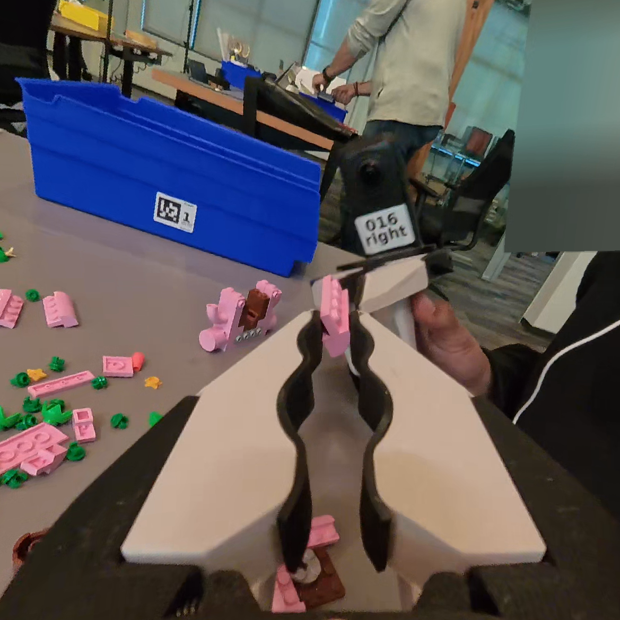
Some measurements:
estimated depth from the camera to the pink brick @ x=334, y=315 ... 14 centimetres
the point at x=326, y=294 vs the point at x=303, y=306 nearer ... The point at x=326, y=294
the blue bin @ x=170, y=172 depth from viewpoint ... 44 centimetres
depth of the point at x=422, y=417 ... 9 centimetres
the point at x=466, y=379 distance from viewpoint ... 30 centimetres
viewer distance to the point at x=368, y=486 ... 7 centimetres
